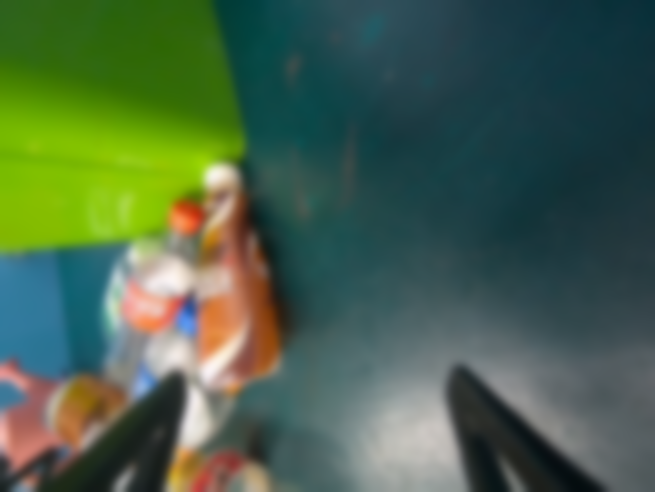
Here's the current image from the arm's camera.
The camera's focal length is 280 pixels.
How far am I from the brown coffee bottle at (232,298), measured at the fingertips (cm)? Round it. 11
